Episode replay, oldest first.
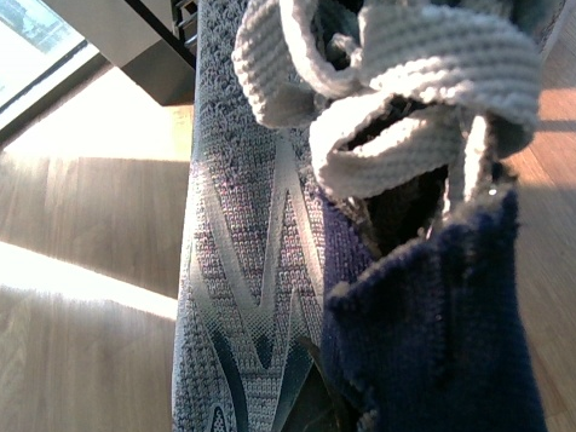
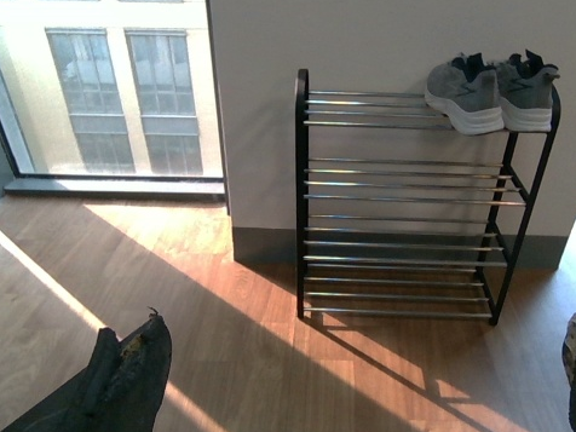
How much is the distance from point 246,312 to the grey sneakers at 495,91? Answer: My estimate is 27.8 inches.
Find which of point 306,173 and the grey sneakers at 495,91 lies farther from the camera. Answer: Farther: point 306,173
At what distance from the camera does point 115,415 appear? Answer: Its depth is about 3.1 inches.
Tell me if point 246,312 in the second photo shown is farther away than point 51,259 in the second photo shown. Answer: No
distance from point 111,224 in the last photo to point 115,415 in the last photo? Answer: Roughly 59.7 inches in a straight line.
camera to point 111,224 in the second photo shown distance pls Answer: 59.3 inches from the camera.
